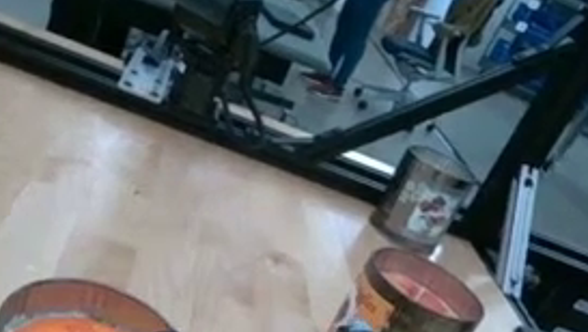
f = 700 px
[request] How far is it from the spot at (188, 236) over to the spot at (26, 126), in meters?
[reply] approx 0.190 m
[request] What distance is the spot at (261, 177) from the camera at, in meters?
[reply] The spot at (261, 177) sits about 0.751 m away.
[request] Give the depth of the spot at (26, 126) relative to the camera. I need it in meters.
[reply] That's 0.611 m.
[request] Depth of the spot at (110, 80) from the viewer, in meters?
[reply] 0.787 m from the camera.
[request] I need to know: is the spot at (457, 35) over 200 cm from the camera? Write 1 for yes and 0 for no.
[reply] 1
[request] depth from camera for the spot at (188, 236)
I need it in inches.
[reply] It's about 22.0 in away.
